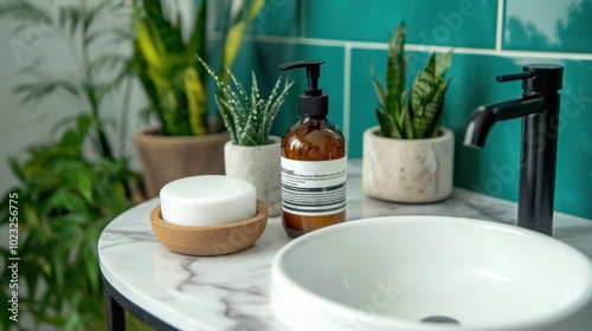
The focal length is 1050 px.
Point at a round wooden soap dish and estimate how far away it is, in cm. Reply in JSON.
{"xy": [210, 234], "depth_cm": 129.1}
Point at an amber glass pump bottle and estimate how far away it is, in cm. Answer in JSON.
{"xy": [314, 162], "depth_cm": 133.1}
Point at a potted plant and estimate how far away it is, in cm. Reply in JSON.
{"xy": [410, 134], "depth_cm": 150.9}
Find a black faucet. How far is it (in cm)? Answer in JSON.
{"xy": [532, 138], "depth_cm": 134.0}
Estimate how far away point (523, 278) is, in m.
1.274
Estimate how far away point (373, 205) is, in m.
1.509
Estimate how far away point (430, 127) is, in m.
1.511
